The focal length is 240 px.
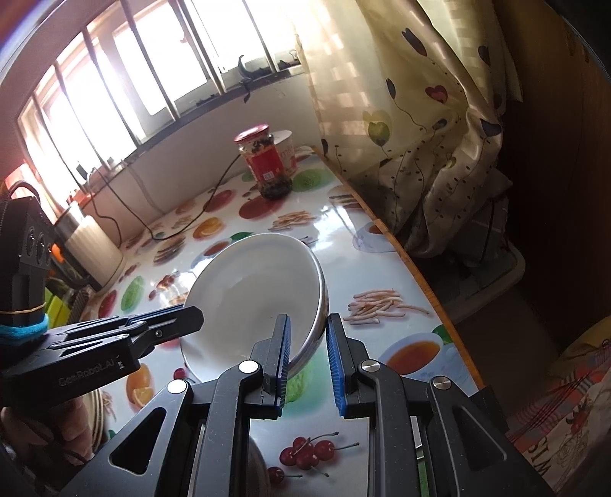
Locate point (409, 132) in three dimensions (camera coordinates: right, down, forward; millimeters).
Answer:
(203, -246, 375)

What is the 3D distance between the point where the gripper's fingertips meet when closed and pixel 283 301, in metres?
0.035

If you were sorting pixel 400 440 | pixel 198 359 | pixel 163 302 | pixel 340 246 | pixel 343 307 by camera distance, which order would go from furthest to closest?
pixel 163 302
pixel 340 246
pixel 343 307
pixel 198 359
pixel 400 440

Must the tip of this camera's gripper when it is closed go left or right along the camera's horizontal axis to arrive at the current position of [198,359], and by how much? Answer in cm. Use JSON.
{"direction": "left", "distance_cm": 7.2}

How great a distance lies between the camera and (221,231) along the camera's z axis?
418mm

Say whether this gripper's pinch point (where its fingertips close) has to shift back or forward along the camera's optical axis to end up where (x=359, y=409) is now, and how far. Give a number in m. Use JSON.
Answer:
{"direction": "back", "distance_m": 0.064}

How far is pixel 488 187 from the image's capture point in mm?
472

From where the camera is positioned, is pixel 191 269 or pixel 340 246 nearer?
pixel 340 246

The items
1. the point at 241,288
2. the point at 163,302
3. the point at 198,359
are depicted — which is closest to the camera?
the point at 198,359

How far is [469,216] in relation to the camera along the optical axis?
418mm

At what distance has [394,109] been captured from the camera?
1.176 feet

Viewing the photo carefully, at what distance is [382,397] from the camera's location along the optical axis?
60 millimetres

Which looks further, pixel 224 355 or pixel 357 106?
pixel 357 106

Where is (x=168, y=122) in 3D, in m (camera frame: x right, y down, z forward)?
(-0.378, -0.379, 0.487)

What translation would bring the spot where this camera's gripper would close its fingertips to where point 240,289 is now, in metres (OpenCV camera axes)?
(-0.051, -0.014, 0.045)

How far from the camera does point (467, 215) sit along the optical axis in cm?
39.8

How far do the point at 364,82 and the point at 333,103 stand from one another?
0.322ft

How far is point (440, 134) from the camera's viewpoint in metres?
0.368

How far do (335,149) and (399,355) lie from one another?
45.5 cm

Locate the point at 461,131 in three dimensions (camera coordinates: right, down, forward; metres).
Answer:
(0.316, -0.260, 0.344)

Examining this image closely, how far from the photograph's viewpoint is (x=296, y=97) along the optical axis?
1.624ft

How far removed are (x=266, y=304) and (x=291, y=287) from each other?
2.5cm

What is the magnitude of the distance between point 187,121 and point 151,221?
33.3 centimetres

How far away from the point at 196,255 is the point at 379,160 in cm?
41.1

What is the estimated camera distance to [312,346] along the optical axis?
11.3 centimetres

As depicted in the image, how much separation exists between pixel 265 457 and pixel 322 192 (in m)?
0.384

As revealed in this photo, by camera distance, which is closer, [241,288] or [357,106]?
[241,288]
